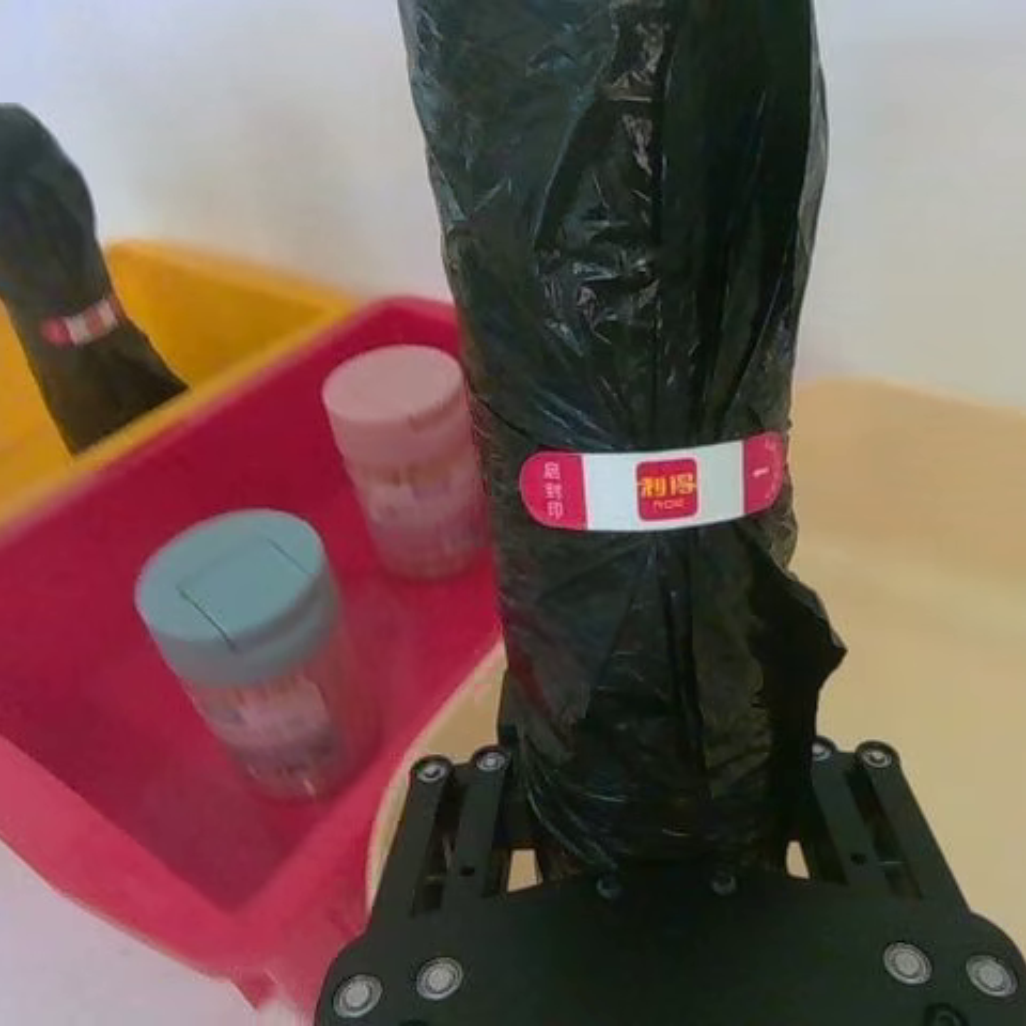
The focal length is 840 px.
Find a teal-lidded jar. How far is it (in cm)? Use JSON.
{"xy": [238, 599], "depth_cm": 21.9}
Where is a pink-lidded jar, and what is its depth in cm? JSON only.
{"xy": [394, 400], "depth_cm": 29.2}
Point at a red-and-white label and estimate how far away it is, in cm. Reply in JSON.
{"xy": [723, 482], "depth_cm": 10.0}
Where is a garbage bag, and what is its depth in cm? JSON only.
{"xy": [9, 201], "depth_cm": 28.8}
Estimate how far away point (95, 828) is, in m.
0.187
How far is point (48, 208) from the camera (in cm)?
29.6
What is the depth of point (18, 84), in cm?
43.3
